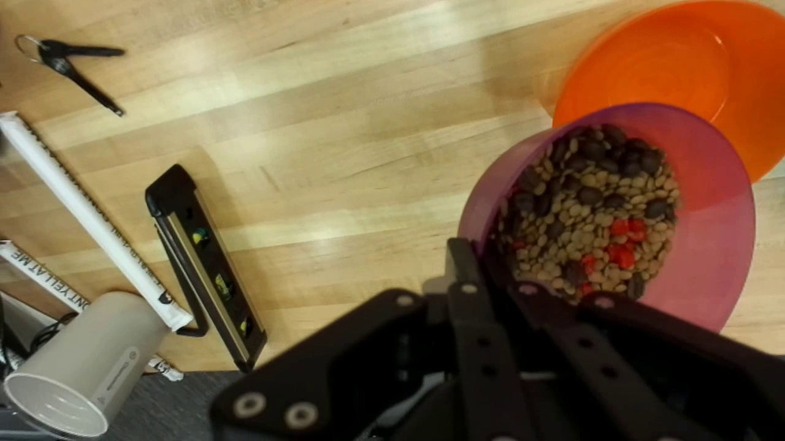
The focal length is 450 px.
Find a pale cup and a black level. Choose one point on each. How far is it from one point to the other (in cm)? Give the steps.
Pale cup: pixel (103, 350), depth ≈ 43.8 cm
Black level: pixel (211, 269), depth ≈ 40.7 cm
Difference in the image plane ≈ 14.3 cm
Depth difference = 43.8 - 40.7 = 3.1 cm
Total distance = sqrt(difference in the image plane^2 + depth difference^2) = sqrt(14.3^2 + 3.1^2) = 14.6 cm
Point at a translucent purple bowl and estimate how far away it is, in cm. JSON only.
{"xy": [717, 245], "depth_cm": 19.2}
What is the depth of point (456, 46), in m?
0.280
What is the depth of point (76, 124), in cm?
37.4
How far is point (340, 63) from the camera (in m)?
0.300
